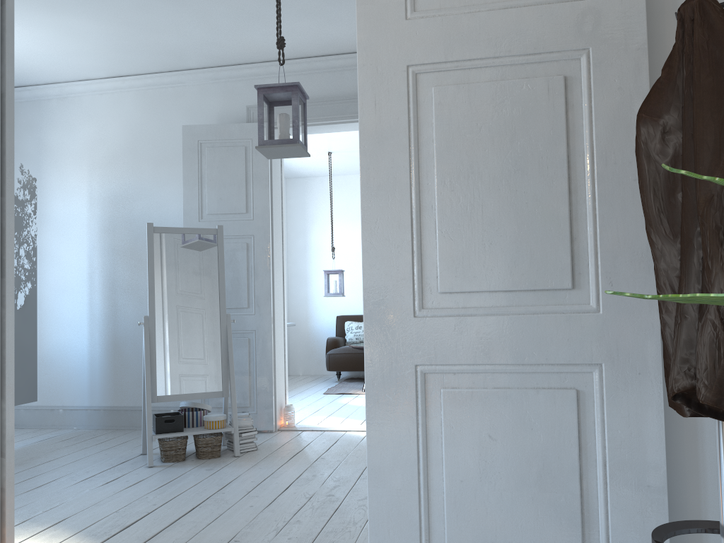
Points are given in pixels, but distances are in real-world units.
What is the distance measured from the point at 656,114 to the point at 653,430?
0.69 meters

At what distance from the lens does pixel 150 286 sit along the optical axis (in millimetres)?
3965

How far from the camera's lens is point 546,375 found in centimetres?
143

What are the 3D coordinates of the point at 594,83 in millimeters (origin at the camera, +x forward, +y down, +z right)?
(1426, -455, 530)

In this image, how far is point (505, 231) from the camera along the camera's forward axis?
4.76 ft

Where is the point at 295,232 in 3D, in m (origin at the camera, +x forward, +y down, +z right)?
(8.94, -0.72, -0.94)

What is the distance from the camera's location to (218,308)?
413 centimetres

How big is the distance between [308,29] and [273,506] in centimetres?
307

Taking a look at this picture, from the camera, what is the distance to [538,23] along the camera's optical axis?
4.77ft

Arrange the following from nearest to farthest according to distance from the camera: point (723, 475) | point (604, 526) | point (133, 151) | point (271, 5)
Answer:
point (723, 475), point (604, 526), point (271, 5), point (133, 151)

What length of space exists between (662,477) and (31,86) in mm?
5459

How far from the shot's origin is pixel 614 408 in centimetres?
139

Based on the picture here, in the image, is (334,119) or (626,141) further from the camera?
(334,119)

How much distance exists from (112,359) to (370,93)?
4205mm

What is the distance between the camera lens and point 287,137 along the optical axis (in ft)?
10.1

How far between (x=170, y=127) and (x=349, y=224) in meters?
4.04

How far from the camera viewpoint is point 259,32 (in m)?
4.29

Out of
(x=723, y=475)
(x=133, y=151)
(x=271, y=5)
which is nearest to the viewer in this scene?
(x=723, y=475)

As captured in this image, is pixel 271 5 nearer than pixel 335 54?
Yes

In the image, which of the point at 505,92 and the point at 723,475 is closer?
the point at 723,475

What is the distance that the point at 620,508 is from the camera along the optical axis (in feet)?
4.53

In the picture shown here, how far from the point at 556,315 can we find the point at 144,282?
13.8 ft

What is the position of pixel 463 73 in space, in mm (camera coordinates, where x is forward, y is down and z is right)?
(1491, -499, 241)
